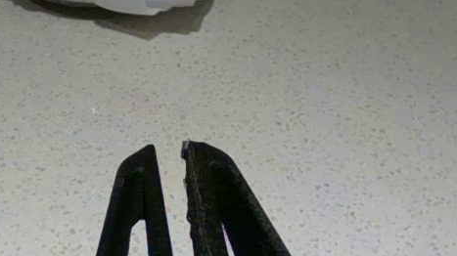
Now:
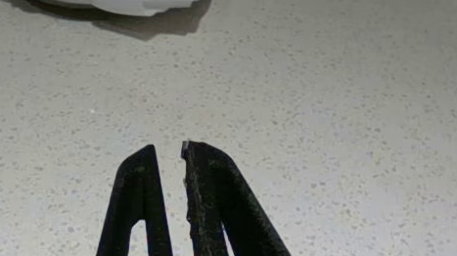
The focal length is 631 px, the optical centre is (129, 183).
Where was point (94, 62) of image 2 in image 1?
[96, 61]
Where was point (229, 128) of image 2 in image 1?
[232, 128]
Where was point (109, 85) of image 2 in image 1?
[111, 85]
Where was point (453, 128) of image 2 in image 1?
out of view
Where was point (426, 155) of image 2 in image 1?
[431, 157]
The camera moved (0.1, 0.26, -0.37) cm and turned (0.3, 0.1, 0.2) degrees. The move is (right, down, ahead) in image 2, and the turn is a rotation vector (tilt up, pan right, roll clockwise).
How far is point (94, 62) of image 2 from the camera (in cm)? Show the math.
Match in image 1: (96, 61)
Lens distortion: small
Corrected for the turn = (96, 61) rotated by (-0.3, -0.1, -0.2) degrees = (95, 65)
Disparity in y = 65 − 62 = 3 px, too small to triangulate
Depth ≈ 47.4 cm
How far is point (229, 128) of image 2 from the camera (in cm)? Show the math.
Match in image 1: (232, 128)
Lens distortion: small
Corrected for the turn = (232, 128) rotated by (-0.3, -0.1, -0.2) degrees = (231, 131)
Disparity in y = 131 − 128 = 3 px, too small to triangulate
Depth ≈ 42.5 cm
